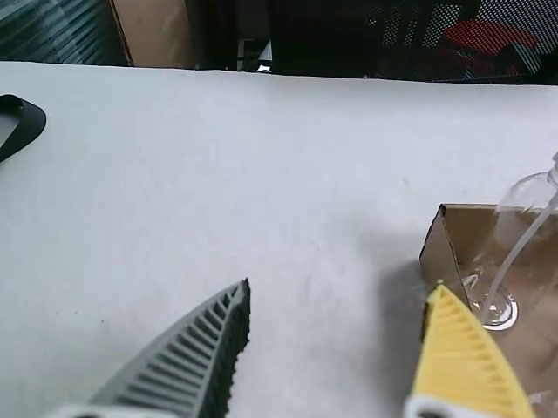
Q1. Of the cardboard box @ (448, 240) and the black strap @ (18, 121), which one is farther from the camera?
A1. black strap

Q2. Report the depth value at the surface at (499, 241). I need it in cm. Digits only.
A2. 20.2

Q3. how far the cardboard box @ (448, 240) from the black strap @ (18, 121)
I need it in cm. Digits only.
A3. 38.8

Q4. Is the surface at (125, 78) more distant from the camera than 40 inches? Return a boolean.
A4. false

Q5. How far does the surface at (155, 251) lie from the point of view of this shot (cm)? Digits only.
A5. 27.2

